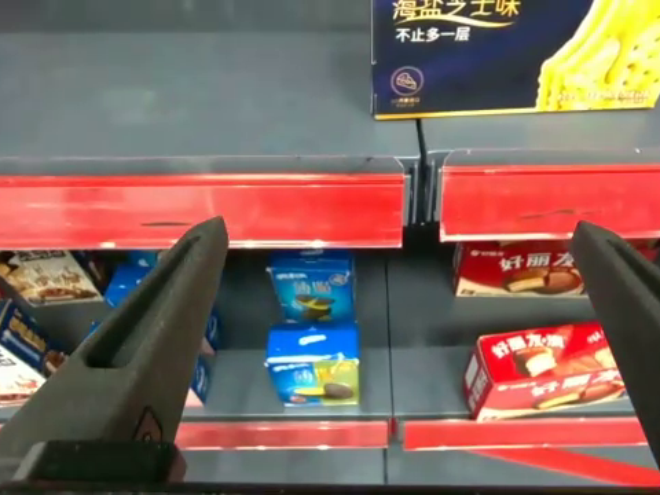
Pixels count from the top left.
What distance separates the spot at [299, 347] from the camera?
Approximately 492 millimeters.

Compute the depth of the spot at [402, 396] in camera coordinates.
Somewhere near 569 millimeters.

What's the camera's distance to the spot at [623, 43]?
Somewhere near 205 millimeters.

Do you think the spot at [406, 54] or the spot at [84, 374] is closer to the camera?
The spot at [84, 374] is closer.

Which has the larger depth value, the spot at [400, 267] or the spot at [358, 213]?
My answer is the spot at [400, 267].

